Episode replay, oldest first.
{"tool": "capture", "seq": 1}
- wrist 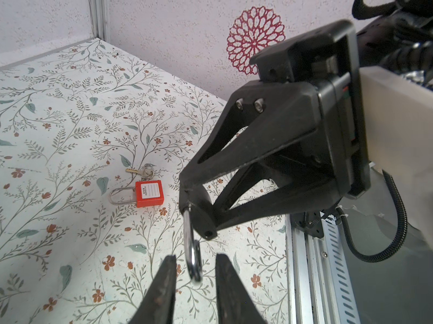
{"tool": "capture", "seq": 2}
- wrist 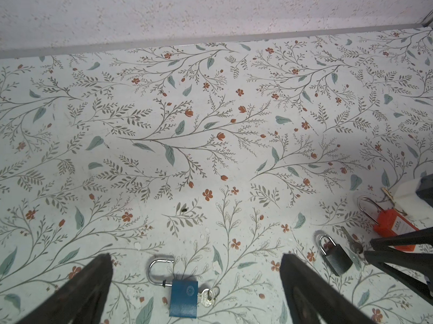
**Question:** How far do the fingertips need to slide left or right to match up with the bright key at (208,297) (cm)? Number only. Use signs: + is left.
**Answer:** -1.8

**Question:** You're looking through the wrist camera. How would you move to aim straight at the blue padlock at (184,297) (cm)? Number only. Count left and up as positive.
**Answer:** (1.3, -16.2)

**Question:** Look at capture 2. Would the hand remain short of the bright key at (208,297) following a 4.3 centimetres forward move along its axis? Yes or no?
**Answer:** yes

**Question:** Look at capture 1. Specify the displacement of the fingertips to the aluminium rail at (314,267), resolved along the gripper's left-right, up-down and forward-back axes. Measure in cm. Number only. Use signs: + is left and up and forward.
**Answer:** (-22.5, -23.2, 15.6)

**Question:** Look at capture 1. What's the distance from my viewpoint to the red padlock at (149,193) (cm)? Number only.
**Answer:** 31.1

